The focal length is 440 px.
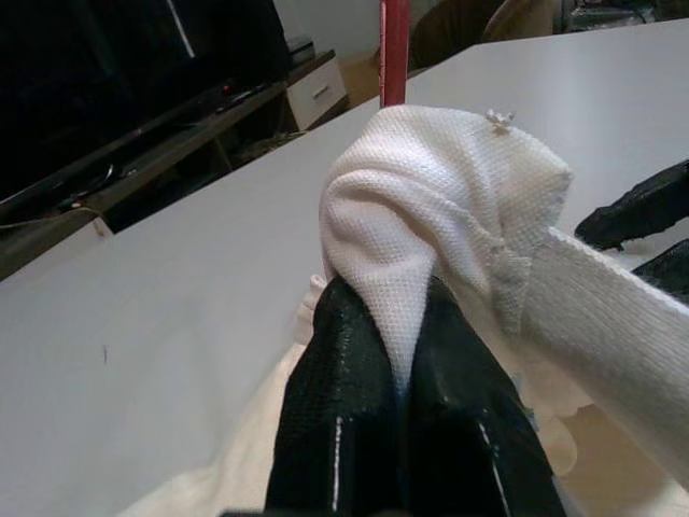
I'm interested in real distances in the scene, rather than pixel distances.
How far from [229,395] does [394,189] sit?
231 mm

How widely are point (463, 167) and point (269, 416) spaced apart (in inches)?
7.77

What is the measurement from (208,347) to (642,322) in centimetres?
29.4

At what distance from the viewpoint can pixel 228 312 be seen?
1.130 feet

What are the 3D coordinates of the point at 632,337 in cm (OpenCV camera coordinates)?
(4.5, 1.3, 6.9)

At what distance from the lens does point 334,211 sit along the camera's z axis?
0.080 m

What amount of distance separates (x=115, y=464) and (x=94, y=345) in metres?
0.149

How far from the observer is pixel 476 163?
3.16 inches

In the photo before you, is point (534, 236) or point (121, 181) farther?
point (121, 181)

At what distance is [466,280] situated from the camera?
83mm

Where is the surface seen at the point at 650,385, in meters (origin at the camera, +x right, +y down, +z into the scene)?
(0.047, 0.020, 0.068)

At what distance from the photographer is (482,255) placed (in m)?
0.082

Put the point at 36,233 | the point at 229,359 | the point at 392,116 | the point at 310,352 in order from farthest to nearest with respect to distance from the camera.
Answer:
the point at 36,233, the point at 229,359, the point at 392,116, the point at 310,352

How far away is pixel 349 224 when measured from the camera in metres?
0.077

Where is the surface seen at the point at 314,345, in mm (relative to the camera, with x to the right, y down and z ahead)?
(-5, 13, 65)

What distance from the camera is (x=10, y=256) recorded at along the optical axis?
3.286 ft

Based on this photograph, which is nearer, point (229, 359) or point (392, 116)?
point (392, 116)

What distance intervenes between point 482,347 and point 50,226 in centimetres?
128.3

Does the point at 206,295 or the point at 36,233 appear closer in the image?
the point at 206,295

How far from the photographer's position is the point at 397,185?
0.253 ft

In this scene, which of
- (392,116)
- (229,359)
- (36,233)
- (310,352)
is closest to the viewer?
(310,352)

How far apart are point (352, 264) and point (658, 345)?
0.049 meters

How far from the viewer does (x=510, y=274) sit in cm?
8.3
